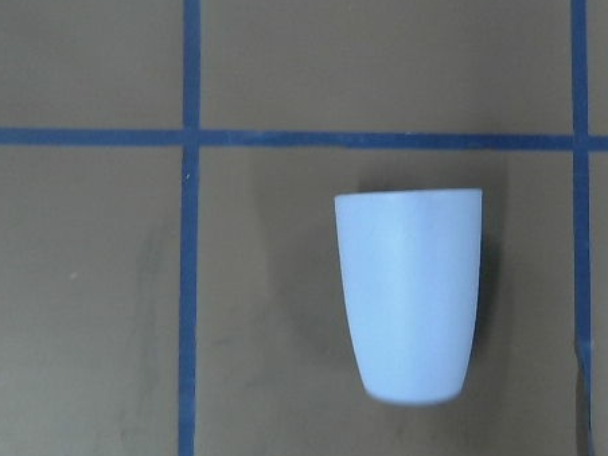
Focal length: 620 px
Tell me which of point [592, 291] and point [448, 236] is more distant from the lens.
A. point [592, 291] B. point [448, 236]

A

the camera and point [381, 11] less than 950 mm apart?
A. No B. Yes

B

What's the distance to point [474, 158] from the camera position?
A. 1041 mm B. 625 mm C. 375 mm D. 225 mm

C

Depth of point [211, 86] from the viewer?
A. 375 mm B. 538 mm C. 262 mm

A

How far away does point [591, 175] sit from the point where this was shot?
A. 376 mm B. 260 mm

A

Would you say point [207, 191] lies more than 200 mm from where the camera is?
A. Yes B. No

A

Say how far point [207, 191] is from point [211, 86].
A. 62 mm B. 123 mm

A

